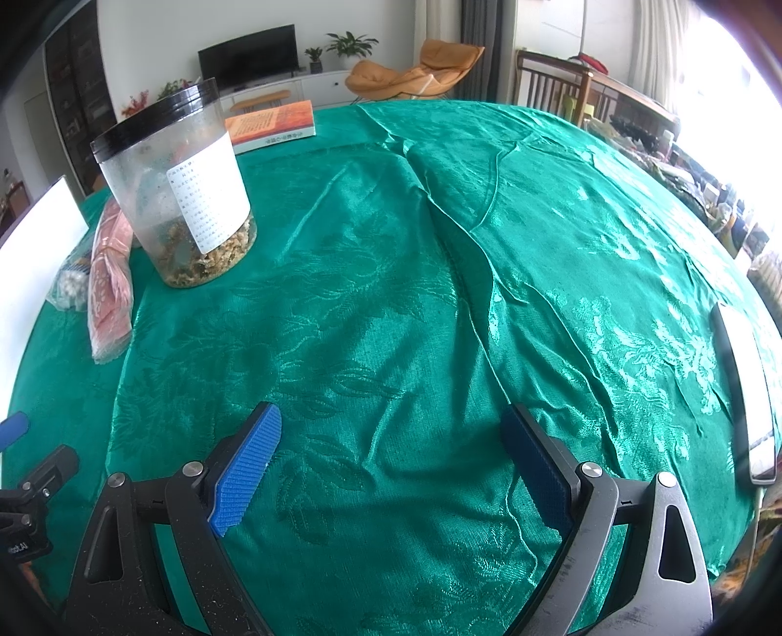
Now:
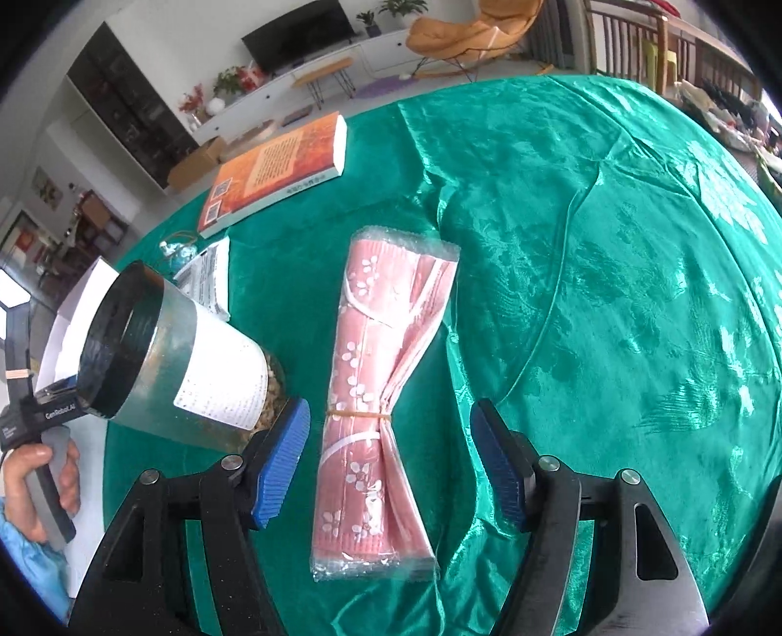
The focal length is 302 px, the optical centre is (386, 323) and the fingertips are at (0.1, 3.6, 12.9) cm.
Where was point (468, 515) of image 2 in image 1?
[485, 286]
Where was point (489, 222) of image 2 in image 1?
[442, 156]
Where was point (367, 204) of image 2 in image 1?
[344, 144]
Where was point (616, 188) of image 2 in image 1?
[529, 154]
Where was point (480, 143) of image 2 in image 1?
[427, 127]
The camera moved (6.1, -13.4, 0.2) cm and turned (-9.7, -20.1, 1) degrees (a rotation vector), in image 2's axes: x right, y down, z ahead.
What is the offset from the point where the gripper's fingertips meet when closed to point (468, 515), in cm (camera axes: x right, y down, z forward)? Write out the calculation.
Match in image 1: (485, 286)
Lens distortion: too large to triangulate
Depth ≈ 11.7 cm
Right of the camera ≈ 3.8 cm
Down from the camera ≈ 9.0 cm
From the fingertips = (right, down, depth) - fingertips = (3.8, 9.0, 11.7) - (0.1, 3.6, 12.9) = (3.7, 5.4, -1.2) cm
Is that point where the fingertips would close? no
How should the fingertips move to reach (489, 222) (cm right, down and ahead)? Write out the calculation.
Match in image 1: (442, 156)
Lens distortion: too large to triangulate
Depth ≈ 19.5 cm
Right of the camera ≈ 7.2 cm
Down from the camera ≈ -7.1 cm
From the fingertips = (right, down, depth) - fingertips = (7.2, -7.1, 19.5) - (0.1, 3.6, 12.9) = (7.1, -10.7, 6.6) cm
Is that point where the fingertips would close? no
